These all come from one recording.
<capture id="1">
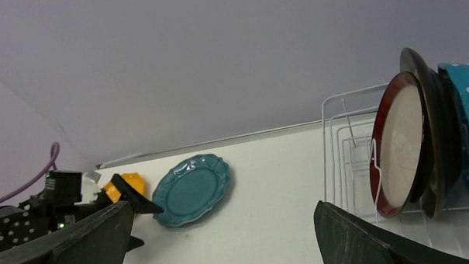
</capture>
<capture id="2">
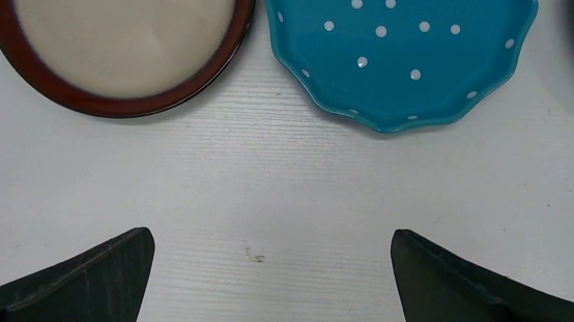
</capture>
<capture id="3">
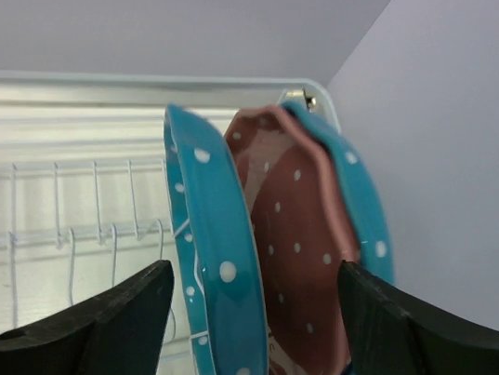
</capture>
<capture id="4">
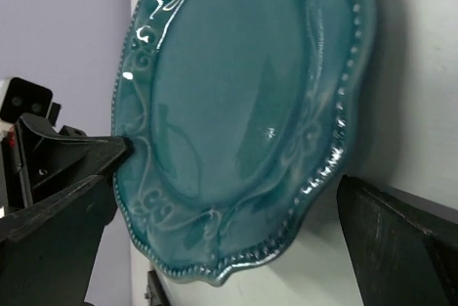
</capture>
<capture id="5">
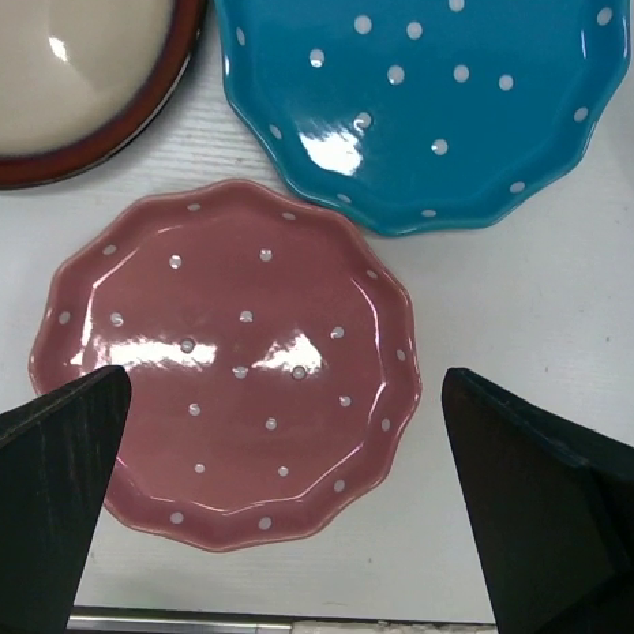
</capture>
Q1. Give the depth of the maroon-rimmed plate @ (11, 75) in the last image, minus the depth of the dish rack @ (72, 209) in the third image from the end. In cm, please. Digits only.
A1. -6.9

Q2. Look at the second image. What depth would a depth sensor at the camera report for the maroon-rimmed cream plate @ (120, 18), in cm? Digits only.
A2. 30.3

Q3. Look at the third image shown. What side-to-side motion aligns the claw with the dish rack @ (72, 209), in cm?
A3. 15.9 left

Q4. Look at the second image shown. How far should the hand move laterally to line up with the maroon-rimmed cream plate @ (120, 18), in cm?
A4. 12.1 left

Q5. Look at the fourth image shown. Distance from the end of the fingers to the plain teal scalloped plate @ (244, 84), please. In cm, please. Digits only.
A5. 6.1

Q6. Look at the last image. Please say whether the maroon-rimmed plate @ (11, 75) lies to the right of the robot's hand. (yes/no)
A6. no

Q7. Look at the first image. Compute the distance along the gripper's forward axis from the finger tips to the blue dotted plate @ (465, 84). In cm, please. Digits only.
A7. 19.3

